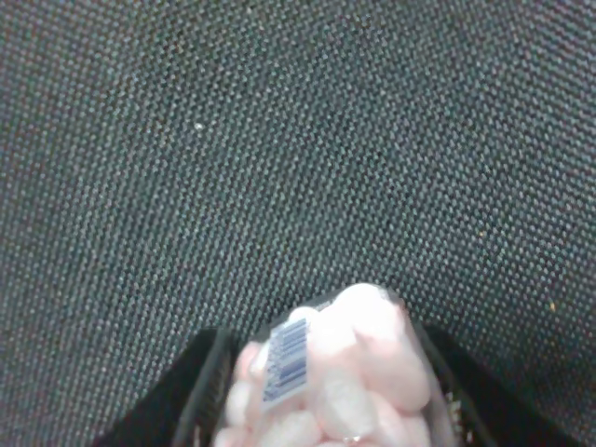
For this image, determine the depth of the spot at (317,93). Give it in inches. Number only. Answer: 5.0
Estimate the camera's range to the spot at (170,205). Give it in inches. Number only. Answer: 5.2
Estimate the camera's range to the spot at (388,40). Give it in inches. Number only. Answer: 4.8
For this image, is the spot at (82,26) less than 10 inches away from the camera? Yes or no? Answer: Yes.
Distance from the spot at (388,40) to the spot at (170,205)? Give it in inches. Number only. Answer: 2.4
How far into the scene is the spot at (175,323), counting from the camera? Give it in inches. Number only. Answer: 5.4
How far does the spot at (317,93) sit from the spot at (571,305)? Give it in inches. Number only. Answer: 3.1
In this photo, does the spot at (285,155) lie less than 10 inches from the point the shot was taken from? Yes or no? Answer: Yes.
